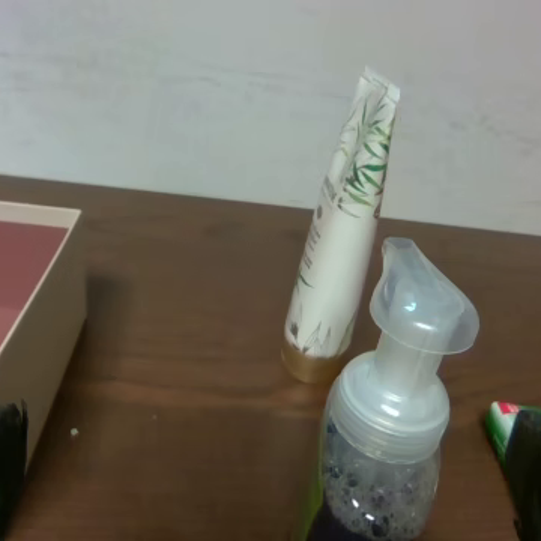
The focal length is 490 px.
[request] From the camera's view, which way, left or right, would the gripper need to slide to meet the bottle @ 386,404?
(1) right
(2) left
[reply] (1) right
[request] To push the bottle @ 386,404 away from the gripper, which side of it should your hand go on, right or left, as seen from the camera?
(1) right
(2) left
[reply] (2) left
[request] If the photo were rotated 90 degrees clockwise, which would be further left: the bottle @ 386,404 or the white leaf-printed tube?
(1) the bottle
(2) the white leaf-printed tube
[reply] (1) the bottle
[request] Suppose the bottle @ 386,404 and the white leaf-printed tube were shifted, keeping their distances from the camera, so it looked straight through both. Which would be in front, the bottle @ 386,404 or the white leaf-printed tube?
(1) the bottle
(2) the white leaf-printed tube
[reply] (1) the bottle
